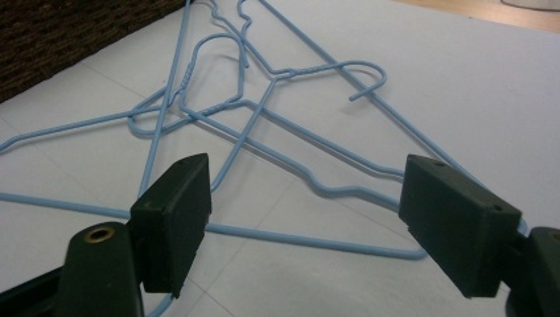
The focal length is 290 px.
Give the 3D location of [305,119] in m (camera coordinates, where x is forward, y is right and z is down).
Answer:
(0.243, 0.022, -0.033)

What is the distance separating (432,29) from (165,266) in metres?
0.363

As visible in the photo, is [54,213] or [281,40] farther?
[281,40]

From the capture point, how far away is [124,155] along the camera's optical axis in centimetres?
22.8

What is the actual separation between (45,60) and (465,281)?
0.382 metres

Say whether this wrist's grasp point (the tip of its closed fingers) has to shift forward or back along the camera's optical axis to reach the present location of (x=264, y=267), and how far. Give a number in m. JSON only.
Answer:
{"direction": "forward", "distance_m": 0.056}

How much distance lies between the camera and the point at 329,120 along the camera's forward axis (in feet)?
0.789

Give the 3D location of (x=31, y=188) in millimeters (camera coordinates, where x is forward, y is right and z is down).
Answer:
(213, -186, 23)

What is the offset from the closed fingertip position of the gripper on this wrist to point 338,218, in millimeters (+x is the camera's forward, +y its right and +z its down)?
(73, 29, 33)

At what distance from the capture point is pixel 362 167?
0.210 m

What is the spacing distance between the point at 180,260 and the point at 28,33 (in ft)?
1.074

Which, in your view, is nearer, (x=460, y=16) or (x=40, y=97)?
(x=40, y=97)

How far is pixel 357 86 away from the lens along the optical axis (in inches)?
10.50

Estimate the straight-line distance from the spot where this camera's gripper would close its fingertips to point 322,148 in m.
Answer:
0.114

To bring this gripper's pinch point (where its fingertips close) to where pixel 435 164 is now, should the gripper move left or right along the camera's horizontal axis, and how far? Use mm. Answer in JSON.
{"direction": "right", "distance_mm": 41}

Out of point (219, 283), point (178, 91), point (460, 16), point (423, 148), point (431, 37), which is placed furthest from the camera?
point (460, 16)

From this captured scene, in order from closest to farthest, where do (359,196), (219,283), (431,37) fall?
(219,283)
(359,196)
(431,37)

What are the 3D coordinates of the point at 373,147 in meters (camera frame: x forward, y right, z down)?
(0.220, 0.072, -0.008)

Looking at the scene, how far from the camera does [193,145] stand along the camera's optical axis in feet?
0.756

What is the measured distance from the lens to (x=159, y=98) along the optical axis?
10.73 inches

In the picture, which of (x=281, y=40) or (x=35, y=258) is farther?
(x=281, y=40)

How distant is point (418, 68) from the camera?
279mm

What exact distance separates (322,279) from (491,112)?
0.654ft

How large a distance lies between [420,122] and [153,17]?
33.8 centimetres

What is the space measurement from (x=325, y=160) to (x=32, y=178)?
22.4cm

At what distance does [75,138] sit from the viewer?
24.4 centimetres

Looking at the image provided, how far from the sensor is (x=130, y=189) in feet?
0.682
